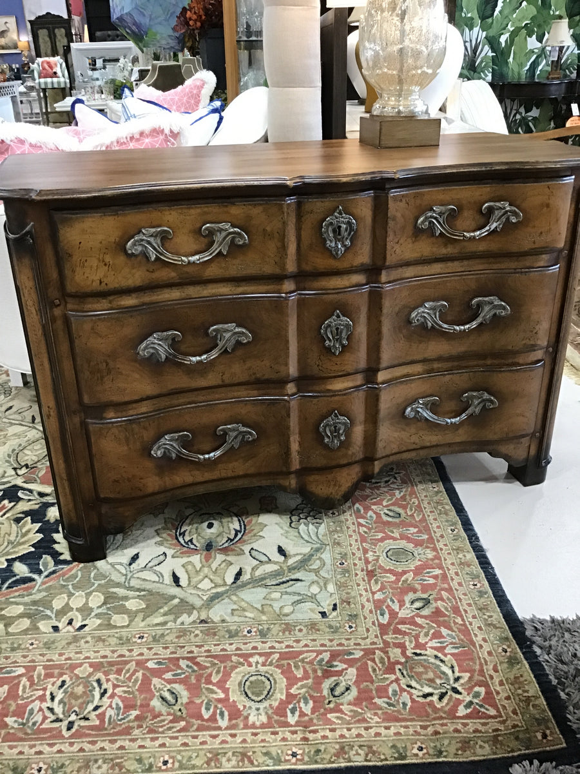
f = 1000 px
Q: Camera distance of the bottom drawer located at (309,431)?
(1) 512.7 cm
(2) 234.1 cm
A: 2
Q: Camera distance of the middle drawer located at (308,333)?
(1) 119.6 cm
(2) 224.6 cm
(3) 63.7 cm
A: 2
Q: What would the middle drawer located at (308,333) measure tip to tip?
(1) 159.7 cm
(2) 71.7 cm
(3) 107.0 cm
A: 3
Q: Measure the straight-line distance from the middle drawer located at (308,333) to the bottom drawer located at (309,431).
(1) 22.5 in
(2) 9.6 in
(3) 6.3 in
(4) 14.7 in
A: 2
